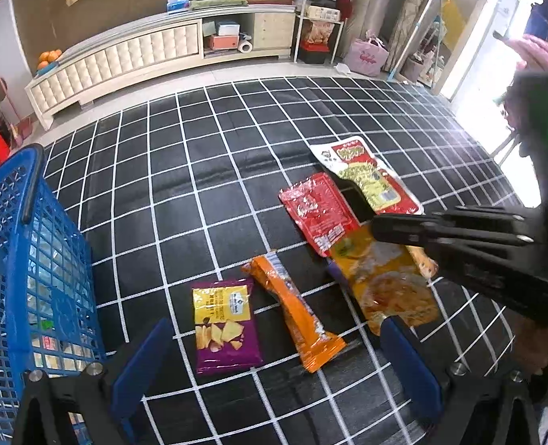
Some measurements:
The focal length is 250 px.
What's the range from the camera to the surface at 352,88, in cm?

That's 42.9 centimetres.

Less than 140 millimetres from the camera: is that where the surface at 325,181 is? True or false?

False

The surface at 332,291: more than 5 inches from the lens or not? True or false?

True

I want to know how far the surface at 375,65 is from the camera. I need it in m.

The surface at 375,65 sits about 1.411 metres away.

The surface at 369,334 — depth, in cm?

The surface at 369,334 sits about 19.4 centimetres away.

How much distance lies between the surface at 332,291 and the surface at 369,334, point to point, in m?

My estimate is 0.053 metres.

